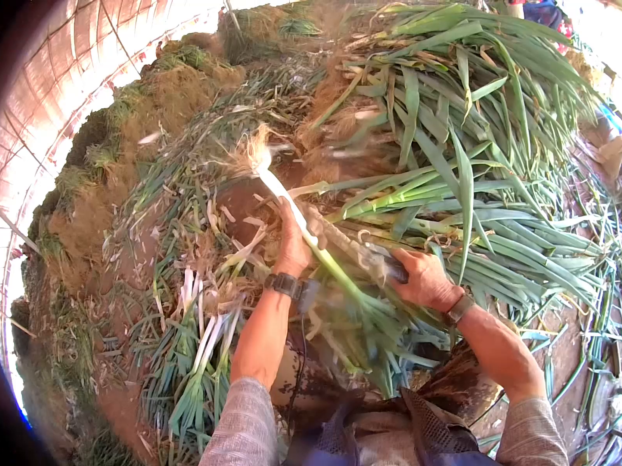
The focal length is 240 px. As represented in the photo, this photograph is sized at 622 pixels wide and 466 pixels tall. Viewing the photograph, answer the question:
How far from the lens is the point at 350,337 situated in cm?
82.5

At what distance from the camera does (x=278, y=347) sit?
1.259 feet

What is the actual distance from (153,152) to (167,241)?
39.52 inches

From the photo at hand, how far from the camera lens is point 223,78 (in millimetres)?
1983

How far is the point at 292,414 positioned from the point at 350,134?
0.740 metres

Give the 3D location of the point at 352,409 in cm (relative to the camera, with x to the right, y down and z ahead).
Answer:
(7.2, 37.1, 39.6)

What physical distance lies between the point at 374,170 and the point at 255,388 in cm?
68.3

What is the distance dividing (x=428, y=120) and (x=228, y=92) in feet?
7.346

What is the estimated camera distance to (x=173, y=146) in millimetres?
1878

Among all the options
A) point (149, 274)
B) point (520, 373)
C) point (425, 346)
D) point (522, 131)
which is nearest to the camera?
point (520, 373)

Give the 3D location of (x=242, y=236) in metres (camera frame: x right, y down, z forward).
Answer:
(-0.356, 0.018, 1.204)

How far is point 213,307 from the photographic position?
3.003ft

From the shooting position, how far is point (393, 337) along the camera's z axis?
2.195ft

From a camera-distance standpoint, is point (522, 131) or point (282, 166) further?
point (282, 166)

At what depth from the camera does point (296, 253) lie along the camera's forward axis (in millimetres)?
439

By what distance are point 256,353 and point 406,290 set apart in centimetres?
28.1

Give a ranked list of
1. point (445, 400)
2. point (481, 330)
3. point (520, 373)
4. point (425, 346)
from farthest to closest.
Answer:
1. point (425, 346)
2. point (445, 400)
3. point (481, 330)
4. point (520, 373)

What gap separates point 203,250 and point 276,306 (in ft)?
2.813

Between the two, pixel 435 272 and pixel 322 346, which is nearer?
pixel 435 272

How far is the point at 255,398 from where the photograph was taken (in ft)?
0.881

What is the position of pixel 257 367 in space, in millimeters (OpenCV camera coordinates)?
(-95, 219, 342)

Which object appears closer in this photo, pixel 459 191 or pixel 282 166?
pixel 459 191

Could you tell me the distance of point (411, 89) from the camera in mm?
461
